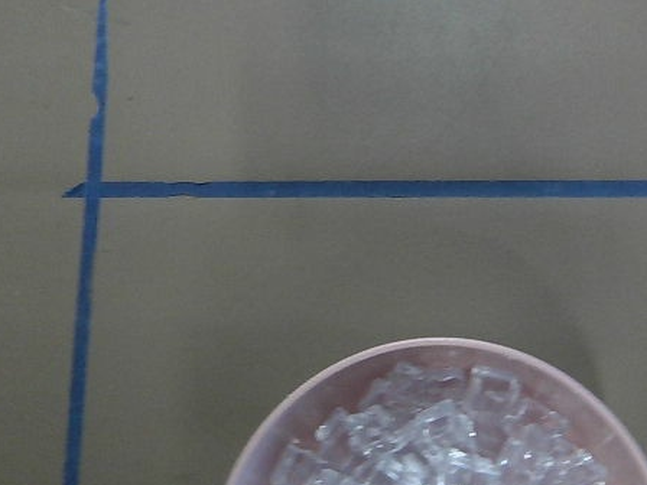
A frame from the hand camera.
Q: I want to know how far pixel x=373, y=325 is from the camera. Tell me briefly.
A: Roughly 39.7 centimeters.
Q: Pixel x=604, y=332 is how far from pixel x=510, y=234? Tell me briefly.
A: Looks like 7.8 centimeters.
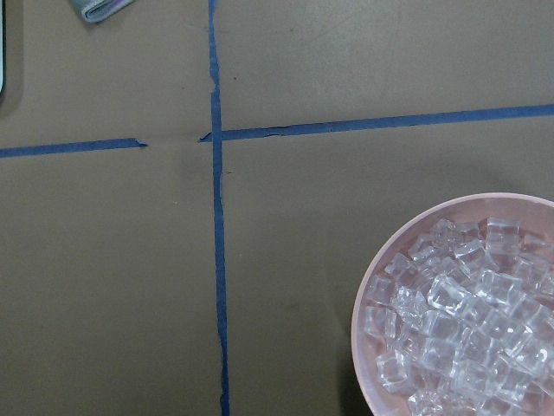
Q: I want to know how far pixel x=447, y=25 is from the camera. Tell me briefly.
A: Roughly 38.6 centimeters.
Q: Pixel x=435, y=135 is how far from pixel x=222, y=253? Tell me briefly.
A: Looks like 23.5 centimeters.
